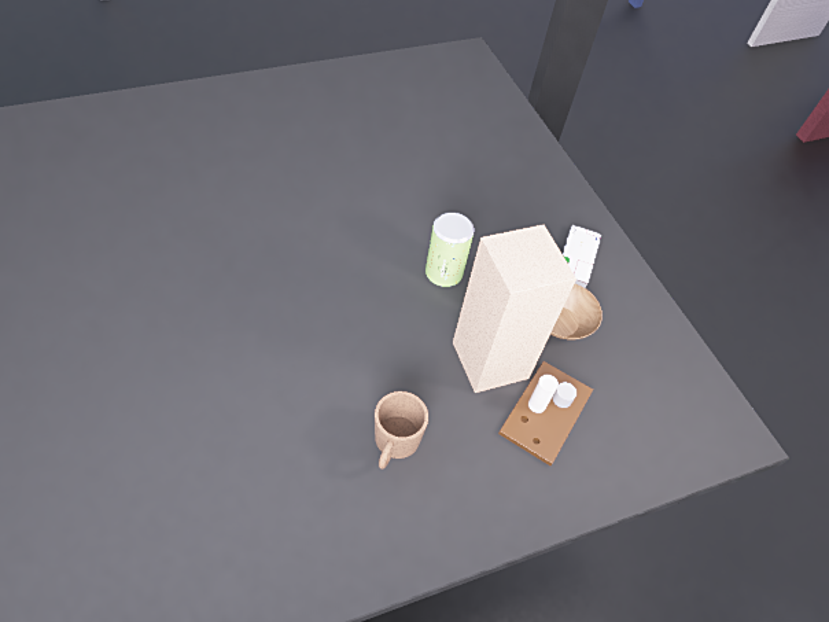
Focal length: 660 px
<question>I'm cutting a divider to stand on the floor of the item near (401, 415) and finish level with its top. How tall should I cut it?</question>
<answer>6.2 cm</answer>
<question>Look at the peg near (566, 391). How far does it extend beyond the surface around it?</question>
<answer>2.5 cm</answer>
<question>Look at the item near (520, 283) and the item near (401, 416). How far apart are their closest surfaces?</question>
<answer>10.6 cm</answer>
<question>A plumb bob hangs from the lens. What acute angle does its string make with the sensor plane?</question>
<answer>54 deg</answer>
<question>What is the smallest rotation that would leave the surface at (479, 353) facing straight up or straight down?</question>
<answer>90 deg</answer>
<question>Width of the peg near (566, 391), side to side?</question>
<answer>3.0 cm</answer>
